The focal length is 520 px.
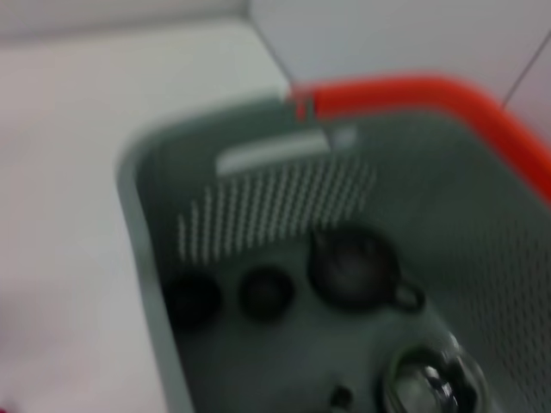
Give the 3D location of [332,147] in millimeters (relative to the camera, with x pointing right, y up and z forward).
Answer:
(39, 46, 391)

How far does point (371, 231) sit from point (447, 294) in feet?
0.271

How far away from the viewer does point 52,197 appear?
1.553 feet

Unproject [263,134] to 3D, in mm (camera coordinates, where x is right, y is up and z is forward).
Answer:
(-12, 48, 332)

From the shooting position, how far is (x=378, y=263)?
0.435m

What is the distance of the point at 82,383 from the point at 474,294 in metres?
0.304

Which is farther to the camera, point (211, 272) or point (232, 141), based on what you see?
point (211, 272)

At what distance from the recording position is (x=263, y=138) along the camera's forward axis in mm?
336

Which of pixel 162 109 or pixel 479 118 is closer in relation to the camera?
pixel 479 118

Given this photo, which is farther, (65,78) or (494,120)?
(65,78)

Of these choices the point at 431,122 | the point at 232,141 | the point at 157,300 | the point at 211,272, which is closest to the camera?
the point at 157,300

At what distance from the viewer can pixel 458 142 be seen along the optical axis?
1.244 ft

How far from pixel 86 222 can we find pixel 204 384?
0.587 ft

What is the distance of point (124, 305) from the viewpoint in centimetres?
42.1

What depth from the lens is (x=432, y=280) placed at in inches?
18.02

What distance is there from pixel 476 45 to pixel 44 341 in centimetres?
38.7

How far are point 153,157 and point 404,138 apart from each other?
0.659 feet

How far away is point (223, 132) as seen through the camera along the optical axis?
1.027 ft

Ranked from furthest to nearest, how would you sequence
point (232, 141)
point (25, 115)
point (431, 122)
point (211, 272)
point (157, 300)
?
point (25, 115)
point (211, 272)
point (431, 122)
point (232, 141)
point (157, 300)

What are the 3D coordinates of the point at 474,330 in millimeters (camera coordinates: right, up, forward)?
(157, -99, 427)

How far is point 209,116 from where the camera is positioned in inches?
11.98

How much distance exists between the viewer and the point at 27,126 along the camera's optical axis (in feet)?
1.709

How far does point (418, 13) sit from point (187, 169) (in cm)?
23.9
